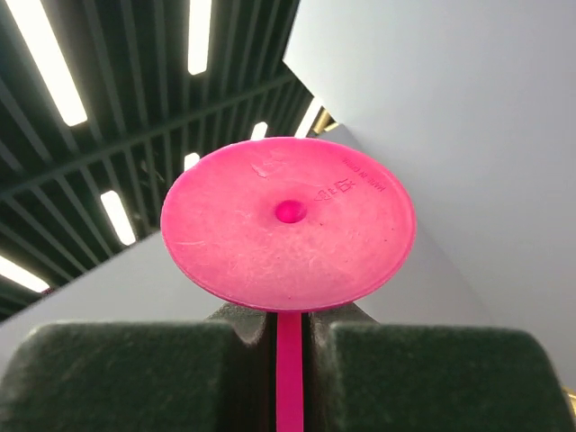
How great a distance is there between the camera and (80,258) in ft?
11.06

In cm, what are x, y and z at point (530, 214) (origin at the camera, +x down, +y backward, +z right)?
(-1.3, -73.2, 49.5)

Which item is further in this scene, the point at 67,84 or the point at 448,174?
the point at 67,84

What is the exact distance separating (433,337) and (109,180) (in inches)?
118.52

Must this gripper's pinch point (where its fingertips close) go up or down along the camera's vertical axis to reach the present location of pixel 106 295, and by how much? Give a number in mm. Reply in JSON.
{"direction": "down", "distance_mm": 154}

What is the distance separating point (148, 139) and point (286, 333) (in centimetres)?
261.3

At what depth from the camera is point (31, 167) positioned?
2.09 m

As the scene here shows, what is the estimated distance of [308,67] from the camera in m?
1.04

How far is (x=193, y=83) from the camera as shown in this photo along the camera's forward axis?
7.469 ft

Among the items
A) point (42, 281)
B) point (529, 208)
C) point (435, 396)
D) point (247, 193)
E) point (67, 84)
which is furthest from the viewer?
point (42, 281)

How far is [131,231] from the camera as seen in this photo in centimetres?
357.9

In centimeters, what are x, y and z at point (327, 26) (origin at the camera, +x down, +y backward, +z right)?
(-49.6, -89.7, 8.5)

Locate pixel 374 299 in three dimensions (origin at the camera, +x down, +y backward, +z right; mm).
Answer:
(199, -897, 205)

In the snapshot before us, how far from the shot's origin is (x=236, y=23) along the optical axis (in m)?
2.07

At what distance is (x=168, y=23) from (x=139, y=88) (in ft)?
1.36

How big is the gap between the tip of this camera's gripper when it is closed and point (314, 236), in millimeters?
54

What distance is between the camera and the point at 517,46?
591mm

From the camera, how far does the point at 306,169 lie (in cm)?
11.6

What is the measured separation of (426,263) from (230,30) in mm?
1818

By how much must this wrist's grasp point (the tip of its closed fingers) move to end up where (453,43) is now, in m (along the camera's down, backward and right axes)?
(-0.356, -0.522, 0.307)

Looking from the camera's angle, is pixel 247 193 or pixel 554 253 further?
pixel 554 253

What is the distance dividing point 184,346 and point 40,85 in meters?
2.05

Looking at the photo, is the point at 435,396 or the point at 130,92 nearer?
the point at 435,396

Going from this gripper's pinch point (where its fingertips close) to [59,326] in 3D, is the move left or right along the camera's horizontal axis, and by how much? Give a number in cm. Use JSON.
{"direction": "left", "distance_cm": 2.3}

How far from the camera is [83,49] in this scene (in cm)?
161.4

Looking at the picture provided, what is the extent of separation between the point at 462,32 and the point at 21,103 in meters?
1.93

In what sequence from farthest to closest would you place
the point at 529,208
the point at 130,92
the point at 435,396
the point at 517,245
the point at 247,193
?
the point at 130,92 > the point at 517,245 > the point at 529,208 > the point at 247,193 > the point at 435,396
